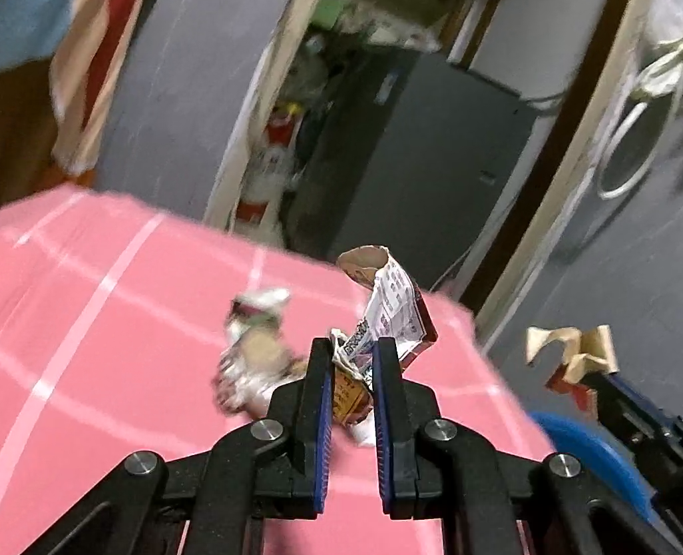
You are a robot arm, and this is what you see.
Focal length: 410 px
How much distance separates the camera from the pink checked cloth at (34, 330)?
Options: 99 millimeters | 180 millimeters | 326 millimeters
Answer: 180 millimeters
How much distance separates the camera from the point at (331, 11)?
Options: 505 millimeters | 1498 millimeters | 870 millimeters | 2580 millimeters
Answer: 1498 millimeters
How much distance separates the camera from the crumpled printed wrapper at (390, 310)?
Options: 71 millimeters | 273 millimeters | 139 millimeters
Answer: 139 millimeters
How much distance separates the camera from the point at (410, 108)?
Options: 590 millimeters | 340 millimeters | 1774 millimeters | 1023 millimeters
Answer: 1023 millimeters
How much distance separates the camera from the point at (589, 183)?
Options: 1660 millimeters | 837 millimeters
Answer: 837 millimeters
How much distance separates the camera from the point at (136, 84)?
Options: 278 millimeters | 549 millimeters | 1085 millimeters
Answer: 549 millimeters
